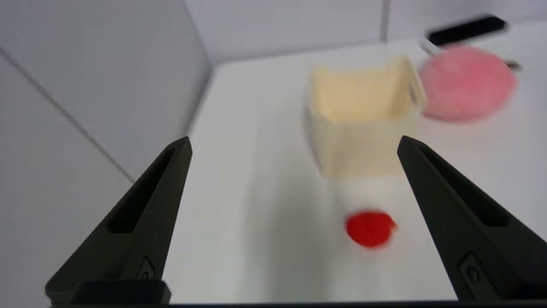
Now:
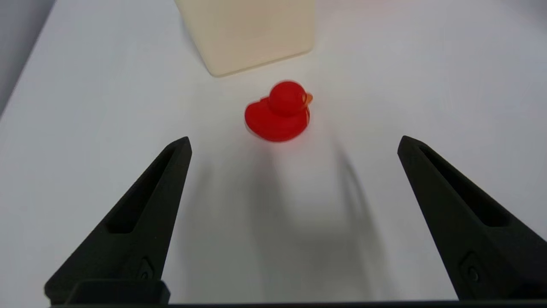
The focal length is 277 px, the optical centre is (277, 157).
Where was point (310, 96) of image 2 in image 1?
[396, 223]
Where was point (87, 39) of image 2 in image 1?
[234, 116]
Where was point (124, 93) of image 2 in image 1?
[258, 170]
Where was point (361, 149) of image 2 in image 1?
[427, 271]
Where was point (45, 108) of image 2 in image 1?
[204, 167]
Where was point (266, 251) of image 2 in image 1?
out of view
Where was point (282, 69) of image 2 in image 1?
[376, 184]
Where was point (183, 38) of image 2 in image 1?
[304, 135]
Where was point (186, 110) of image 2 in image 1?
[301, 198]
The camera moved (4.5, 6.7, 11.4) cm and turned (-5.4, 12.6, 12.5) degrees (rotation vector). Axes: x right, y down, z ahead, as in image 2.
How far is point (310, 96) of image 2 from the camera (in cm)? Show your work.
Match in image 1: (396, 223)
Lens distortion: small
Without the rotation = (396, 223) rotated by (5.4, -12.6, -12.5) degrees = (336, 174)
Disparity in y = 174 − 96 = 78 px
Pixels from centre = 174 − 157 = 17 px
Depth = (focal length × move down − pixels from centre × move ahead) ÷ disparity = (277 × 6.7 − 17 × 11.4) ÷ 78 = (1855.9 − 193.8) ÷ 78 = 1662.1 ÷ 78 = 21.3 cm
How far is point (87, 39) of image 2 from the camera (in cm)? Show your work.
Match in image 1: (234, 116)
Lens distortion: small
Without the rotation = (234, 116) rotated by (5.4, -12.6, -12.5) degrees = (156, 104)
Disparity in x = 156 − 87 = 69 px
Pixels from centre = 156 − 277 = -121 px
Depth = (focal length × move right − pixels from centre × move ahead) ÷ disparity = (277 × 4.5 − (-121) × 11.4) ÷ 69 = (1246.5 − (-1379.4)) ÷ 69 = 2625.9 ÷ 69 = 38.1 cm
